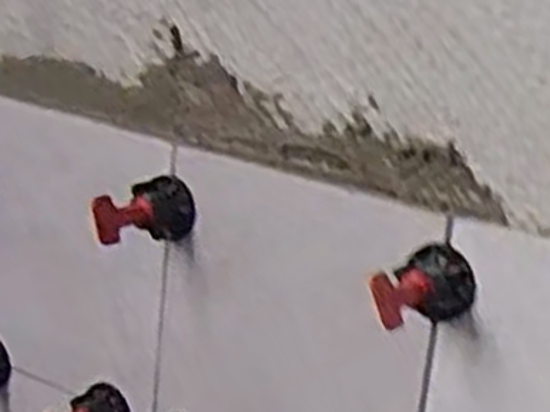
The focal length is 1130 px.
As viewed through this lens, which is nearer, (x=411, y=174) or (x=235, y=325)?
(x=411, y=174)

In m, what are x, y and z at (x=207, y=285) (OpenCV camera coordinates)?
(-0.032, 0.038, 0.543)

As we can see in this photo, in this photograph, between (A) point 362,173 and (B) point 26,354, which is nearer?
(A) point 362,173

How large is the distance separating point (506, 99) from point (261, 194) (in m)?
0.122

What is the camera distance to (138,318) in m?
0.587

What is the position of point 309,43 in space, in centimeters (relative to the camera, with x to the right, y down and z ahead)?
(1.6, -7.3, 51.4)

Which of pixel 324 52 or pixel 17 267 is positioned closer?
pixel 324 52

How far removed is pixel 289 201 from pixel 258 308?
5.4cm

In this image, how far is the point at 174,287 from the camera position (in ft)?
1.817

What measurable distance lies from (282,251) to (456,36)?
12.3 cm

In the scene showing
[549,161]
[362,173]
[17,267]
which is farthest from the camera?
[17,267]

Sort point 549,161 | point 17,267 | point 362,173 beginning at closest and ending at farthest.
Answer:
point 549,161, point 362,173, point 17,267

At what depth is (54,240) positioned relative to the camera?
0.612 m

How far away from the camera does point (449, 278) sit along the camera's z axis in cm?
45.9

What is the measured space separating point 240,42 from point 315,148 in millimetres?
64

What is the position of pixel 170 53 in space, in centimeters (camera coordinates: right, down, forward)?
(-5.1, -7.5, 56.3)

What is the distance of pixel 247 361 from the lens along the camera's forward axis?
0.540 m

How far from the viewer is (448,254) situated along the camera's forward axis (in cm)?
46.2

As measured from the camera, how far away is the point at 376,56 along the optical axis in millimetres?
492

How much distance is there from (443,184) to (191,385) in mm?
169

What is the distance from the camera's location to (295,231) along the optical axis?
20.06 inches

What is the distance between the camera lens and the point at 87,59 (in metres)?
0.592

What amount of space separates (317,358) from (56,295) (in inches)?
6.81
